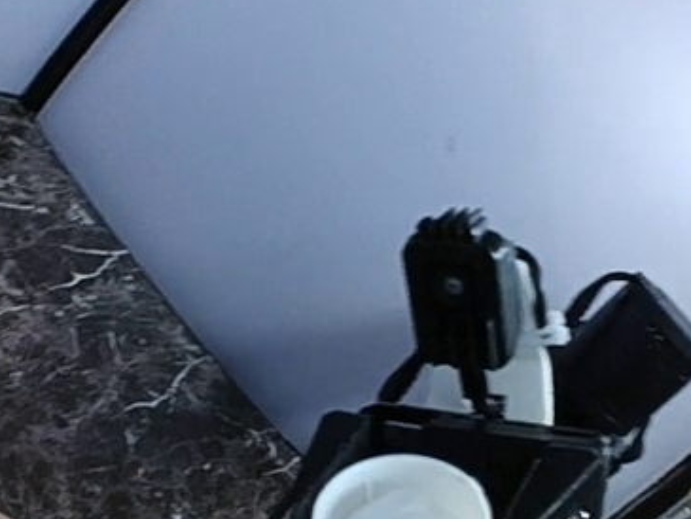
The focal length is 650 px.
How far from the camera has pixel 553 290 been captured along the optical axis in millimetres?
760

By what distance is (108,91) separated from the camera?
2.958 feet

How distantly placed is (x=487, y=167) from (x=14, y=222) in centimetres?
55.8

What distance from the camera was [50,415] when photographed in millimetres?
521

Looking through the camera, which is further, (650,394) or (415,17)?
(415,17)

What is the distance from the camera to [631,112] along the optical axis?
71.3cm

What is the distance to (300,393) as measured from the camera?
2.822 ft

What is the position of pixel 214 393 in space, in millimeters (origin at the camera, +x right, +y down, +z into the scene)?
(-155, 158, 751)

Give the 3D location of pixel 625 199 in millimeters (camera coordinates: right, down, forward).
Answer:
(335, -69, 726)

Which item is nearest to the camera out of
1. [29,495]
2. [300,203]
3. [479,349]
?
[479,349]

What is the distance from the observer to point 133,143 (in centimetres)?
89.7

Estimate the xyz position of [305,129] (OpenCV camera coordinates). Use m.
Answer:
(-0.052, -0.166, 0.824)

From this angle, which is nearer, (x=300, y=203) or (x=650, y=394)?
(x=650, y=394)

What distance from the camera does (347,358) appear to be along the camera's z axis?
2.750ft

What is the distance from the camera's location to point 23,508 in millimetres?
427

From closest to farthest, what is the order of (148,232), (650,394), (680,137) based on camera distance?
1. (650,394)
2. (680,137)
3. (148,232)

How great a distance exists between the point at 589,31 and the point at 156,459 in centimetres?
68.1

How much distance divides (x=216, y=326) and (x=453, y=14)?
51.8 cm

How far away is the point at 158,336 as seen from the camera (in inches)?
29.29

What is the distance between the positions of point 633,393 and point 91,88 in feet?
2.889

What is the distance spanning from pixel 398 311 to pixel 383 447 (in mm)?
573

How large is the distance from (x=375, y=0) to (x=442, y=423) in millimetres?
674

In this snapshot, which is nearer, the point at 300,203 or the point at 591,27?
the point at 591,27
